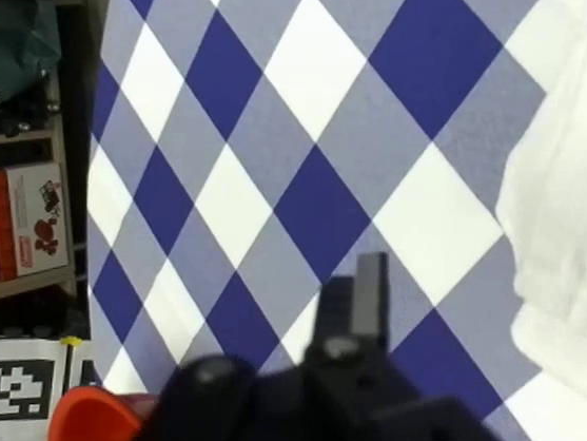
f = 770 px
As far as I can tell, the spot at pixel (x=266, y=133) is 344 mm from the camera.
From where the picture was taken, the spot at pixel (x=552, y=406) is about 253 mm away.
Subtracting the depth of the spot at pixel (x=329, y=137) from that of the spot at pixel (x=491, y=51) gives -68 mm.
